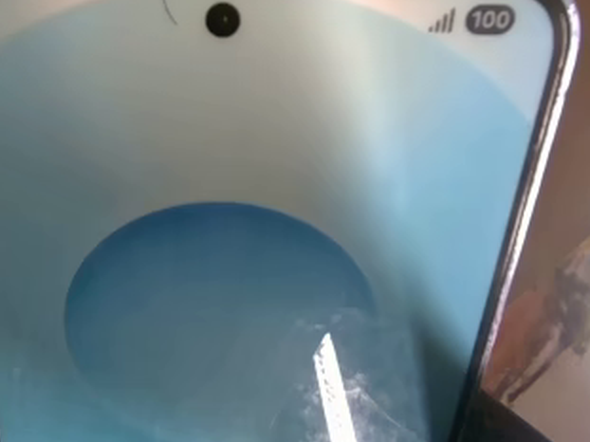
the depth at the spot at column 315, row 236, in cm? Approx. 7.5 centimeters.
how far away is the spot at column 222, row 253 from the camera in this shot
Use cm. Approx. 7.5 centimeters.
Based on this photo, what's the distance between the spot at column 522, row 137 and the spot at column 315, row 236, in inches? Approx. 1.0 inches.
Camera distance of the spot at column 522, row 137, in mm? Approx. 70 millimeters.
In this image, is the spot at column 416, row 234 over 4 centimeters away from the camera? Yes.
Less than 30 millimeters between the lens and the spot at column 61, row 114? No.
